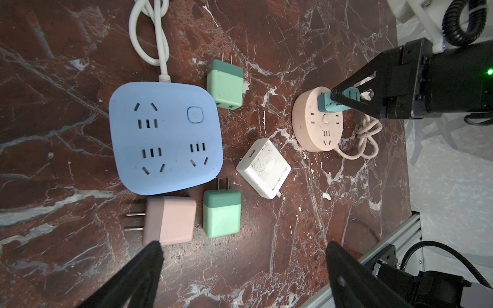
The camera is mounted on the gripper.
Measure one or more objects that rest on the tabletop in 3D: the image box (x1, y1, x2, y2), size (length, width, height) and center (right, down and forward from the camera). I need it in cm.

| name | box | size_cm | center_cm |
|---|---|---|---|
| white charger | [236, 138, 291, 199] | [6.1, 5.5, 3.2] | [1.9, 1.9, 23.7] |

